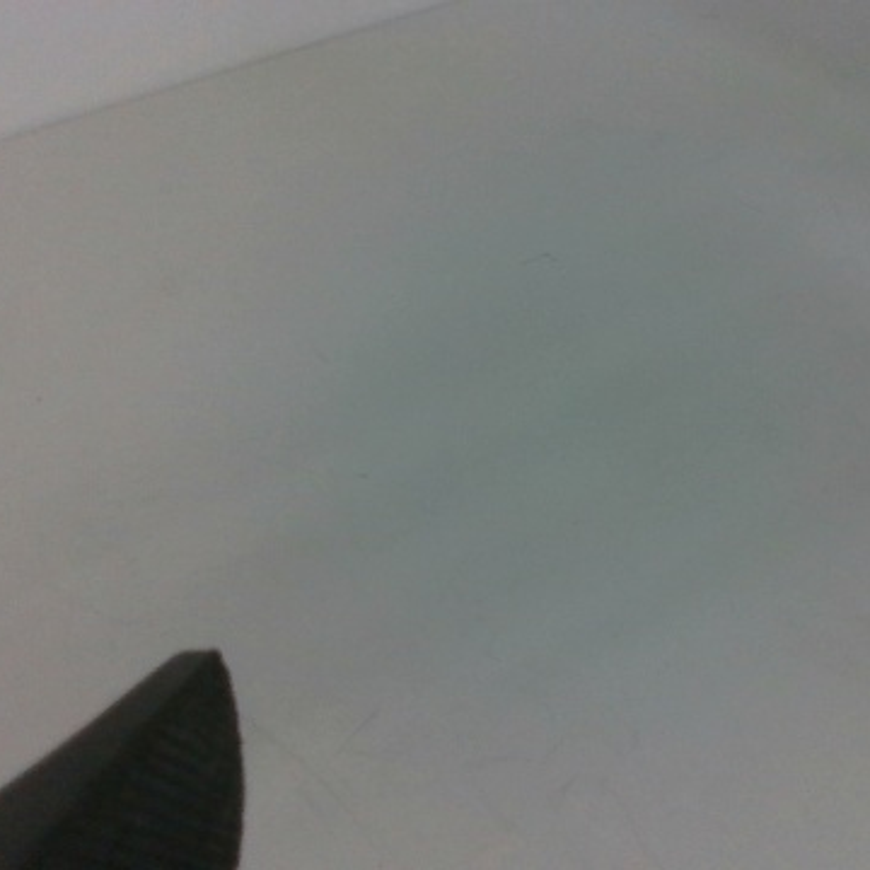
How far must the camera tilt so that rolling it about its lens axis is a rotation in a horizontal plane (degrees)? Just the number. 41
